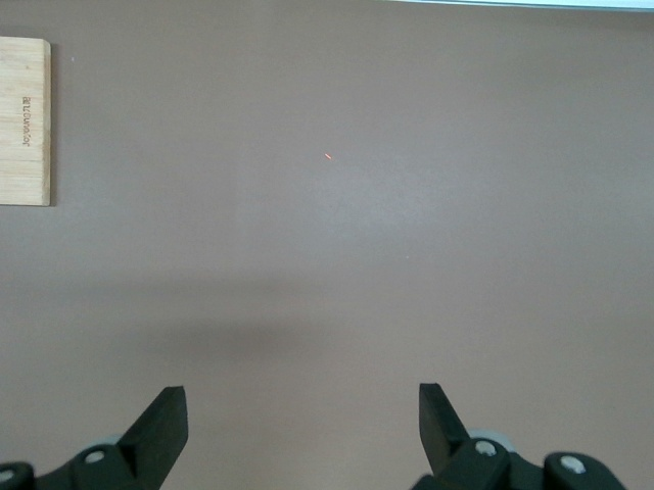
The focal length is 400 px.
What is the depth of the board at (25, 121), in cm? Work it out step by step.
True span ≈ 23.5 cm
Edge pixels: (25, 38), (25, 204)
Span in the image = 204 - 38 = 166 px
Depth = focal length · true span / span in the image = 400 · 23.5 / 166 = 56.6 cm
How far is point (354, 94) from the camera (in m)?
0.593
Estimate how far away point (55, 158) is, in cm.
58.2
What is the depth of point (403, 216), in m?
0.604
